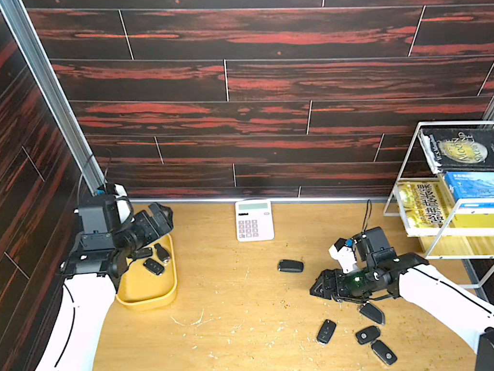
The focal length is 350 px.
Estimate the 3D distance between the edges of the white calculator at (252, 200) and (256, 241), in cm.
14.6
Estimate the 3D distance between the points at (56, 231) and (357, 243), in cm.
79.7
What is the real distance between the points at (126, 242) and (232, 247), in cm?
48.4
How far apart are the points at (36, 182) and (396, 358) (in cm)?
100.5
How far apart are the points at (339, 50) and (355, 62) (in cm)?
5.6
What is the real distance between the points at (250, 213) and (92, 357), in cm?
76.5
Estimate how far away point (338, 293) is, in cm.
77.3
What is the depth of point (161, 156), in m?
1.115
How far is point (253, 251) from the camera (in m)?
1.108
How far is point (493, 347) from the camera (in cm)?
44.4
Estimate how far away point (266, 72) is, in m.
0.894
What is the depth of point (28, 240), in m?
0.851
